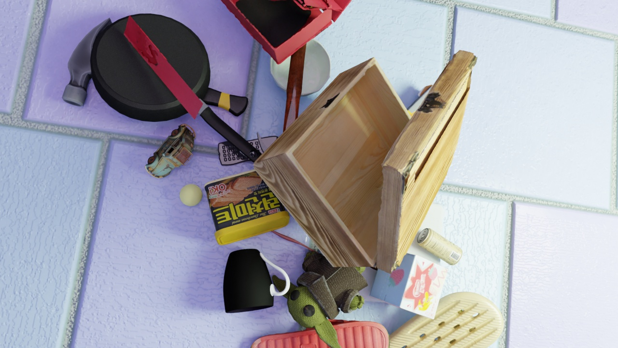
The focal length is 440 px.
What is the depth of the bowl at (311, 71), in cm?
85.0
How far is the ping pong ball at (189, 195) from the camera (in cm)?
79.9
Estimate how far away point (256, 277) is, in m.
0.730
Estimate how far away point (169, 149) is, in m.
0.771
